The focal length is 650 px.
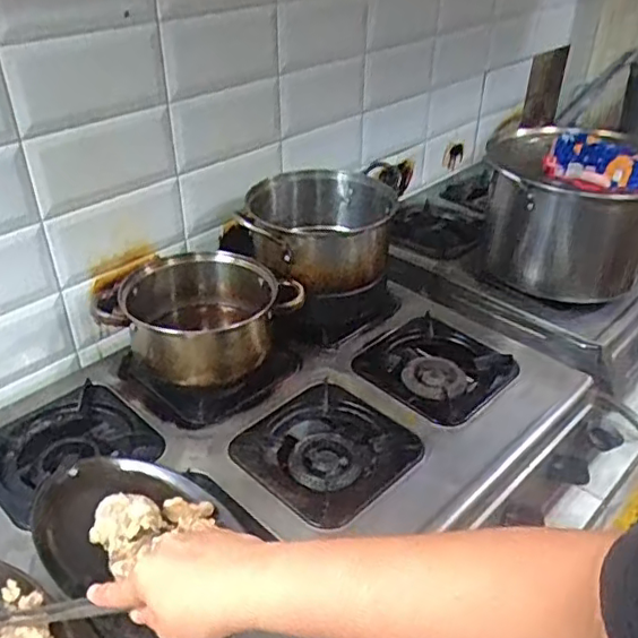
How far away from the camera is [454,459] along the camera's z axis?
2.463 ft

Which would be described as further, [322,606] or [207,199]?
[207,199]

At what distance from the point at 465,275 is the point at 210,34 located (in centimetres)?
59.8

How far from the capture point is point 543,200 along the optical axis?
925mm

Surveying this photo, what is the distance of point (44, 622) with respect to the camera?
20.61 inches

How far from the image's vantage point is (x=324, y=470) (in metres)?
0.77

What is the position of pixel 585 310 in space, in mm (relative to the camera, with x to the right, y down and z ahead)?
(389, -12, 948)

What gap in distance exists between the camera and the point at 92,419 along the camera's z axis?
813 mm

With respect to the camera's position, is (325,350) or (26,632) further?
(325,350)

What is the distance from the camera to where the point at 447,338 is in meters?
0.94

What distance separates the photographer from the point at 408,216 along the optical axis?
1237 millimetres

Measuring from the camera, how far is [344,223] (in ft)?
3.44

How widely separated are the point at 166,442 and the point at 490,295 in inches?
22.01

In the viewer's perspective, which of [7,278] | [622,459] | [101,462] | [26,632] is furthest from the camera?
[622,459]

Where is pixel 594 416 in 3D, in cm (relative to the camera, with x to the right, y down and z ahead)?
(36.1, 12.8, 85.1)

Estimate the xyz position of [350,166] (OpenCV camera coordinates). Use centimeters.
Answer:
(5.9, -28.7, 122.6)

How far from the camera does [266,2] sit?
0.96m

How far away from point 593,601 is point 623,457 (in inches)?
23.05

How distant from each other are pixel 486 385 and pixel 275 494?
13.03 inches

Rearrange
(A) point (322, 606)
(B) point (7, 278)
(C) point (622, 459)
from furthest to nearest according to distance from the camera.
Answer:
(C) point (622, 459), (B) point (7, 278), (A) point (322, 606)

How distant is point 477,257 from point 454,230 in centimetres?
9.7

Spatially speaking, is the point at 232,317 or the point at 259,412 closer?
the point at 259,412

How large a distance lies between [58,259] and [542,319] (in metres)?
0.69
